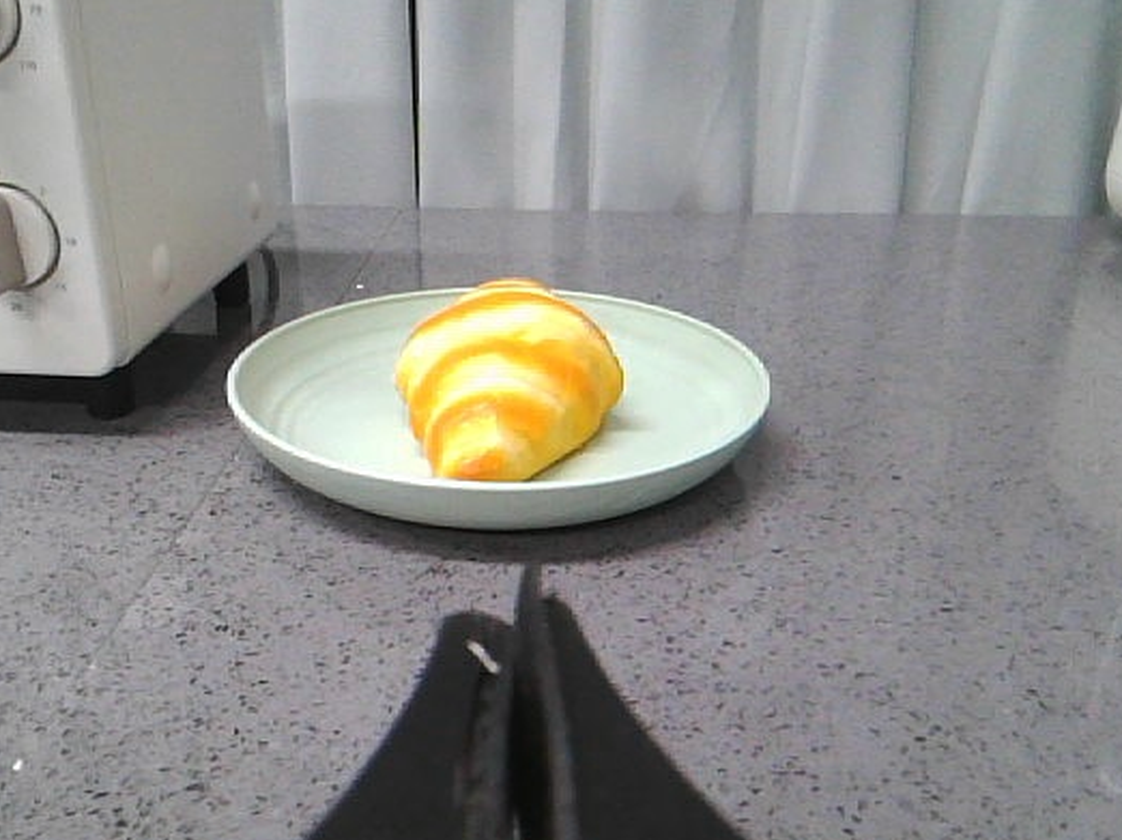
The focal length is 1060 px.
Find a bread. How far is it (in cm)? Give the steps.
Location: (508, 377)
Endpoints: (416, 436), (595, 325)
Size in pixels = √((595 − 416)² + (436 − 325)²) = 211 px
Real size ≈ 7.6 cm
Depth = focal length × real size ÷ size in pixels = 1060 × 7.6 ÷ 211 = 38.2 cm
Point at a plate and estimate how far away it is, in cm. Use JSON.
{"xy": [317, 402], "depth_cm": 41.4}
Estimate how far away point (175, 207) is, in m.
0.425
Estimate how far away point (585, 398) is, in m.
0.370
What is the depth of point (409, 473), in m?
0.363
